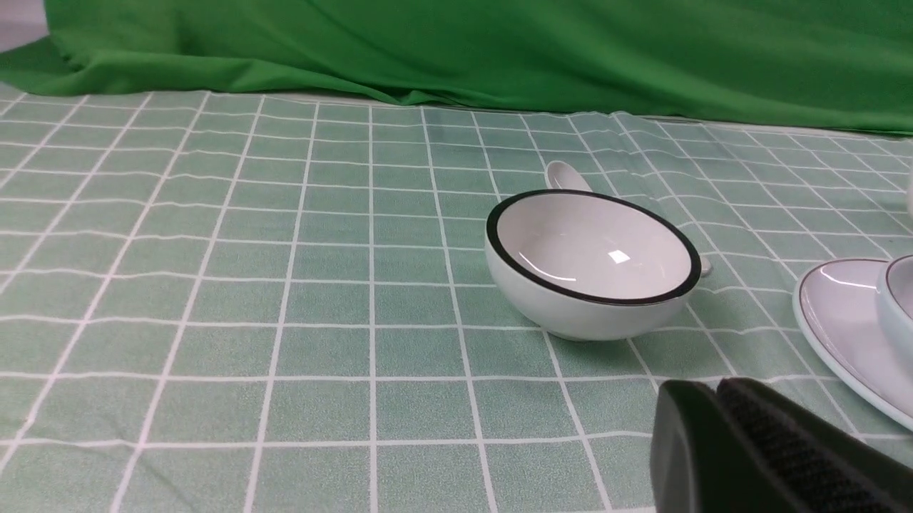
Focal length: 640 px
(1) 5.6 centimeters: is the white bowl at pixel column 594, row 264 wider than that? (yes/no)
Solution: yes
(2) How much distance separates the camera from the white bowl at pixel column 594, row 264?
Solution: 14.5 inches
